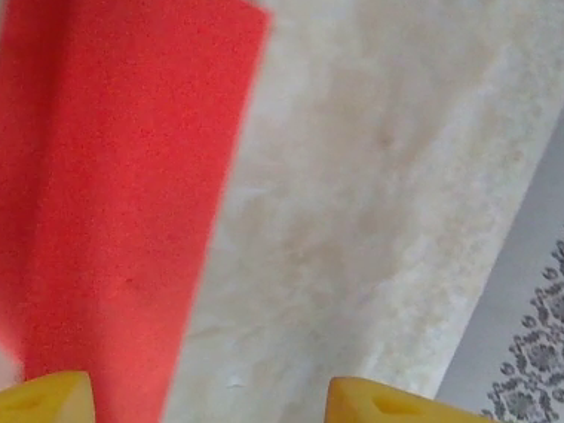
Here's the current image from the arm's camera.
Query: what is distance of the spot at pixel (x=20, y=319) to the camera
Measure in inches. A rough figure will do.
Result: Roughly 7 in from the viewpoint.
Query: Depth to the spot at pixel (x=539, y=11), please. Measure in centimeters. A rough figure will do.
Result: I'd estimate 47 cm.
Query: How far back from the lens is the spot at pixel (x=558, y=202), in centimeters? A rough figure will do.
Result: Depth: 71 cm.
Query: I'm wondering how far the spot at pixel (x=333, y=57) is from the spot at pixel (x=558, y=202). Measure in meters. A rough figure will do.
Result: I'd say 0.54 m.
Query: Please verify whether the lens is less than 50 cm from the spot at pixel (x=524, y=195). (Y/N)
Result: N
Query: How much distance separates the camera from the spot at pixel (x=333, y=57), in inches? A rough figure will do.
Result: Its depth is about 10 in.
